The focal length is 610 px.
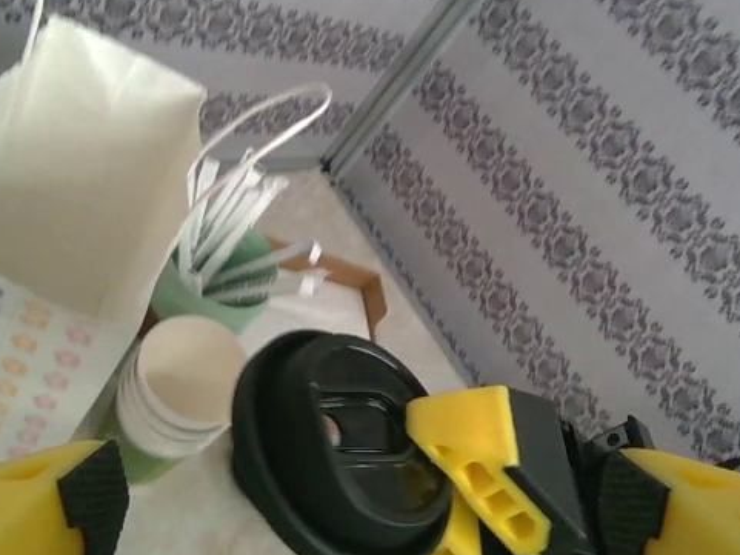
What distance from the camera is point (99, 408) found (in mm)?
533

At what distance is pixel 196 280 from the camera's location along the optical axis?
21.39 inches

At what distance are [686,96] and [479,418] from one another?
2.086ft

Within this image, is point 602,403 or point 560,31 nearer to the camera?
point 560,31

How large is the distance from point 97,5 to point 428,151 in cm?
51.7

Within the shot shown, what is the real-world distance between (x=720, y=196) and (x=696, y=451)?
12.37 inches

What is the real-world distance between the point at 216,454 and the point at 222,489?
0.034m

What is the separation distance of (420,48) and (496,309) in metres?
0.401

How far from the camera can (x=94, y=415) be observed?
0.529m

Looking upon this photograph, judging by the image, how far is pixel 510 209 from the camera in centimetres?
85.8

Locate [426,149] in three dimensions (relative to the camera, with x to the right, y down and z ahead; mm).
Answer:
(87, -197, 928)

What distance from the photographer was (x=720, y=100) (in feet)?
2.205

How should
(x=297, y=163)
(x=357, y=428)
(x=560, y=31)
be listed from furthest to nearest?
(x=297, y=163), (x=560, y=31), (x=357, y=428)

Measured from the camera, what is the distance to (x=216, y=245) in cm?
54.5

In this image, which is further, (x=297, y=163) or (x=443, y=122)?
(x=297, y=163)

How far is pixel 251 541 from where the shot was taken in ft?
1.794

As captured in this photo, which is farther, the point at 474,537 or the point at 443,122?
the point at 443,122

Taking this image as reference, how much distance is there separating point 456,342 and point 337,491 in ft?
2.594

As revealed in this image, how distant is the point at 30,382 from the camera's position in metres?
0.339

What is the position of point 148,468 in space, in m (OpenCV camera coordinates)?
(-0.170, 0.146, 0.465)

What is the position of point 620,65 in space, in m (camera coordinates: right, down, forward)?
(0.306, -0.259, 0.731)

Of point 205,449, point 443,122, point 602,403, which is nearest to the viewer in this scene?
point 205,449

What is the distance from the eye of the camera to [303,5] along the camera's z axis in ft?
2.292
